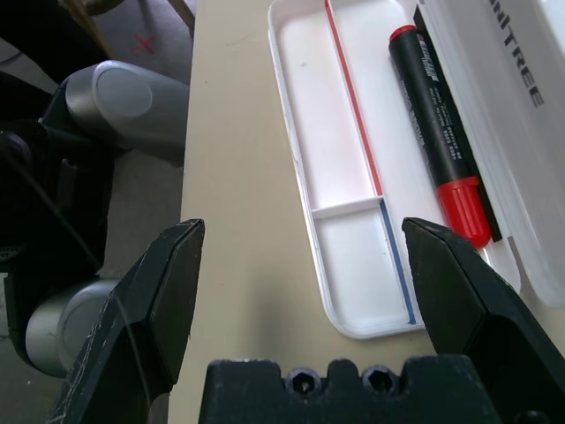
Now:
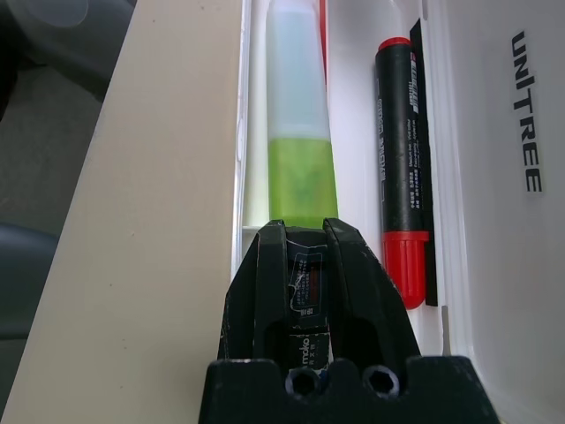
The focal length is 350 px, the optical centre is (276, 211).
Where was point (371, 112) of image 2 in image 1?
[397, 94]
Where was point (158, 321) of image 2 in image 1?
[263, 305]
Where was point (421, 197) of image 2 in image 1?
[460, 148]
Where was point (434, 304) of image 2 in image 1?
[500, 237]
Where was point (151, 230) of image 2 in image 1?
[241, 235]
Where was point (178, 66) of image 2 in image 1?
[232, 107]
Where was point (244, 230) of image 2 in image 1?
[313, 213]
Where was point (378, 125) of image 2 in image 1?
[406, 102]
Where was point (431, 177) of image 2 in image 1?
[465, 129]
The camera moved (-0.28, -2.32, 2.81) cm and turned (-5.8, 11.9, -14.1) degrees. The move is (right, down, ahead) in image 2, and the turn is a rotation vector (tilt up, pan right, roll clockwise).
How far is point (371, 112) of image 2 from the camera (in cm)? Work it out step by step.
Same point in image 1: (397, 94)
Lens distortion: small
With the camera's turn undone = (397, 94) rotated by (5.8, -11.9, 14.1) degrees = (351, 85)
Disparity in y = 85 - 112 = -27 px
Pixels from centre = 85 - 211 = -126 px
Depth = (focal length * move down - pixels from centre * move ahead) / disparity = (350 * (-2.32) - (-126) * 2.81) / (-27) = (-812 - (-354.06)) / (-27) = -457.94 / (-27) = 17.0 cm
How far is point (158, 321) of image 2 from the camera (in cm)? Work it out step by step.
Same point in image 1: (263, 305)
Lens distortion: small
With the camera's turn undone = (263, 305) rotated by (5.8, -11.9, 14.1) degrees = (171, 256)
Disparity in y = 256 - 321 = -65 px
Pixels from centre = 256 - 211 = 45 px
Depth = (focal length * move down - pixels from centre * move ahead) / disparity = (350 * (-2.32) - 45 * 2.81) / (-65) = (-812 - 126.45) / (-65) = -938.45 / (-65) = 14.4 cm
